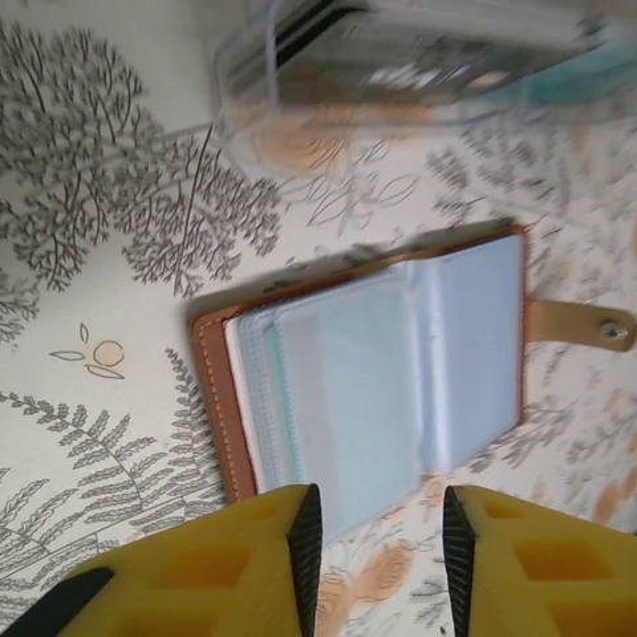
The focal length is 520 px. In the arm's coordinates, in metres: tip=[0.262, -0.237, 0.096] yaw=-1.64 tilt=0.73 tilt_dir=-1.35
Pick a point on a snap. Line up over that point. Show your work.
Snap: pixel (615, 332)
Where the gripper would land: (208, 386)
Error right in the image: about 0.177 m
Error up in the image: about -0.012 m (as if seen from straight overhead; perspective puts the point's pixel above the landing spot)
Image right, in the arm's axes = (cos(yaw), sin(yaw)) = (cos(-1.64), sin(-1.64)) = (-0.069, -0.998)
Image up, in the arm's axes = (-sin(yaw), cos(yaw)) = (0.998, -0.069)
Move = error right * image right + error up * image up = 0.177 * (-0.069, -0.998) + (-0.012) * (0.998, -0.069) = (-0.024, -0.176) m
Goal = tip + move = (0.262, -0.237) + (-0.024, -0.176) = (0.238, -0.413) m
Length of the move = sqrt((-0.024)^2 + (-0.176)^2) = 0.178 m
Lined up to begin with (within 0.02 m)? 0.178 >= 0.02, so no
